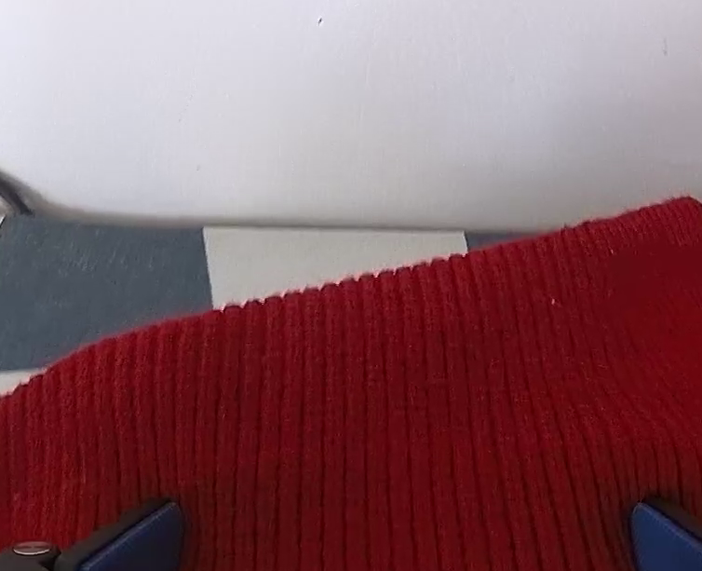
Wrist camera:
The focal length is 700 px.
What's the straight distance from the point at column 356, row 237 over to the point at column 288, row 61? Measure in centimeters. ~6.4 cm
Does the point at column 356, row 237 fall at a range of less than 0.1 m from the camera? nope
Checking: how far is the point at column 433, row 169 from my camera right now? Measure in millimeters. ~237 mm
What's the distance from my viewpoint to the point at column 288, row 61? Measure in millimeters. ~220 mm
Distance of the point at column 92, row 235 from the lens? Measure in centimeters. ~24.4 cm
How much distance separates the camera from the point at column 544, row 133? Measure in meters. ~0.225 m
